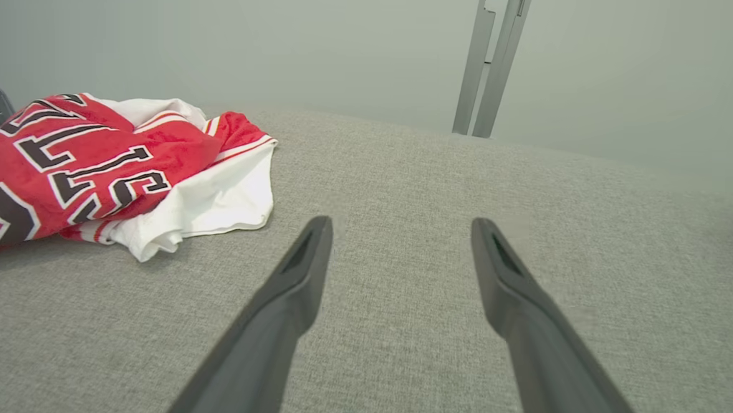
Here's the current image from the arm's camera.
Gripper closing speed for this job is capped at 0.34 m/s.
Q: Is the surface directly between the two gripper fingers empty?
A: Yes, there is nothing lying between the fingers.
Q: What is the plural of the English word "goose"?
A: Geese
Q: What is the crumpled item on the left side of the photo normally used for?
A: Wearing on the body
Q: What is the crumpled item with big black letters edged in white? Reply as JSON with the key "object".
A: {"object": "jersey"}
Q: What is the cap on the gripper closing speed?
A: 0.34 m/s
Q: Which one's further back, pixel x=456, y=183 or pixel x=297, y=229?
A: pixel x=456, y=183
